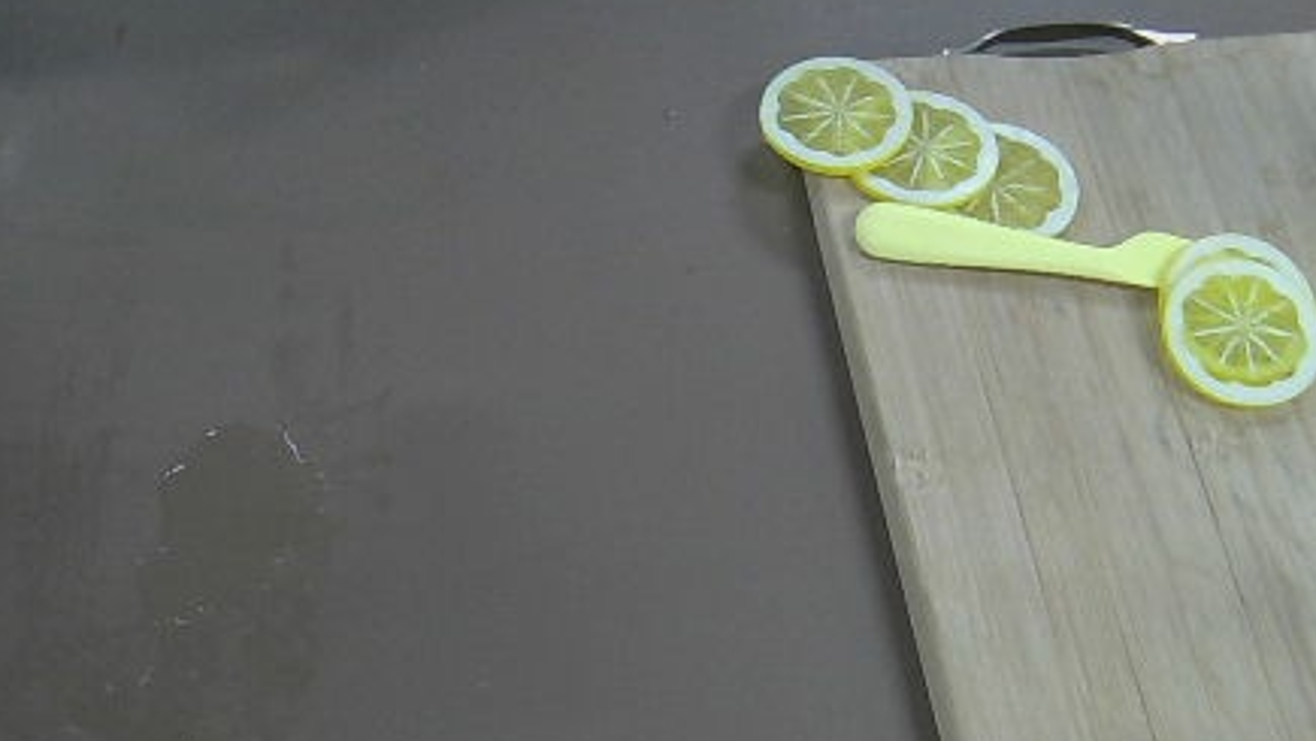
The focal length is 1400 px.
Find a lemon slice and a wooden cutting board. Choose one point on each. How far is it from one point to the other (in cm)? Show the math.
Lemon slice: pixel (839, 113), depth: about 54.0 cm
Wooden cutting board: pixel (1220, 633), depth: about 46.5 cm
Offset in the image plane: about 22.7 cm
Depth offset = 54.0 - 46.5 = 7.5 cm
Distance = sqrt(offset in the image plane^2 + depth offset^2) = sqrt(22.7^2 + 7.5^2) = 23.9 cm
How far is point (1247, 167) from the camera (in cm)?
54.7
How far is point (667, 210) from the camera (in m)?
0.546
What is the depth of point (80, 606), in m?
0.466
